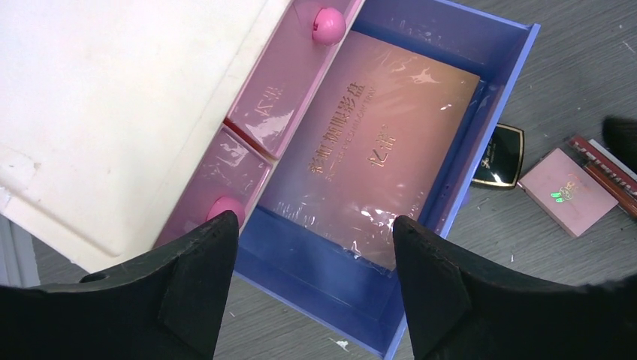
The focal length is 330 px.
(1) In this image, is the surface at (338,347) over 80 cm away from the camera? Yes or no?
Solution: no
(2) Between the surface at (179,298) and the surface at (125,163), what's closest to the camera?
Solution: surface at (179,298)
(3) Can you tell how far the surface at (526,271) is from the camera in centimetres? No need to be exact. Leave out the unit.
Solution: 32
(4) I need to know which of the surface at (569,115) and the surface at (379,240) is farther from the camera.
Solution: surface at (569,115)
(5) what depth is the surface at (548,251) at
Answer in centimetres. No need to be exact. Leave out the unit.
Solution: 32
